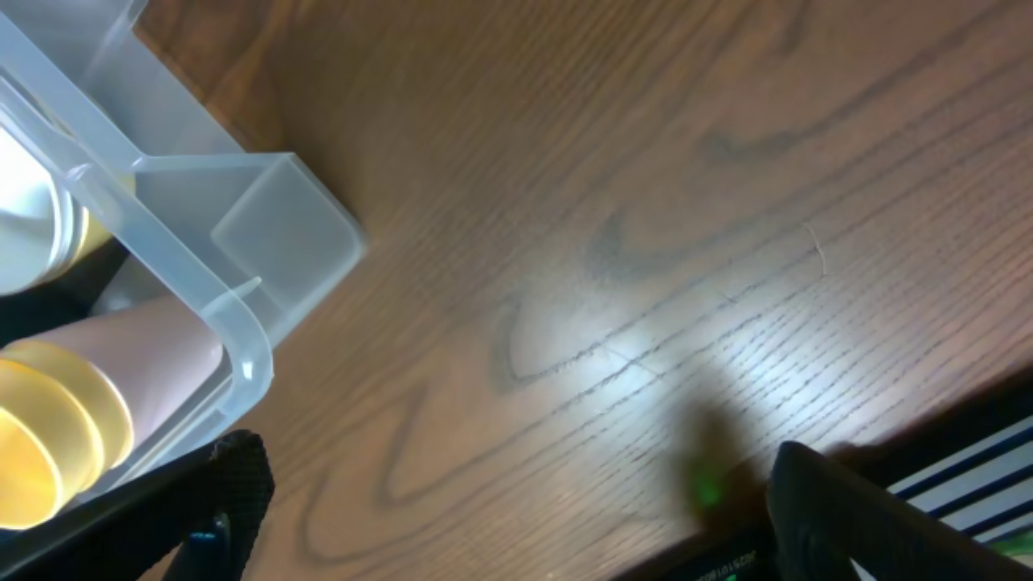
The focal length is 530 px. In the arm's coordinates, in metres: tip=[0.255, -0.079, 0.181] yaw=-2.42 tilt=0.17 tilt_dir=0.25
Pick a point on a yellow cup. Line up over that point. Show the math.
Yellow cup: pixel (47, 436)
Where the gripper would land: (568, 229)
Offset right in the image ≈ -0.199 m
Offset up in the image ≈ -0.064 m
Image right, in the arm's axes = (cos(yaw), sin(yaw)) = (cos(-2.42), sin(-2.42)) = (-0.751, -0.661)
Image up, in the arm's axes = (-sin(yaw), cos(yaw)) = (0.661, -0.751)
Move = offset right × image right + offset up × image up = -0.199 × (-0.751, -0.661) + (-0.064) × (0.661, -0.751) = (0.107, 0.180) m
New position = tip + move = (0.255, -0.079) + (0.107, 0.180) = (0.362, 0.101) m
Distance to move = √(0.107² + 0.180²) = 0.209 m
Lined up before moving (within 0.02 m)? 0.209 ≥ 0.02, so no
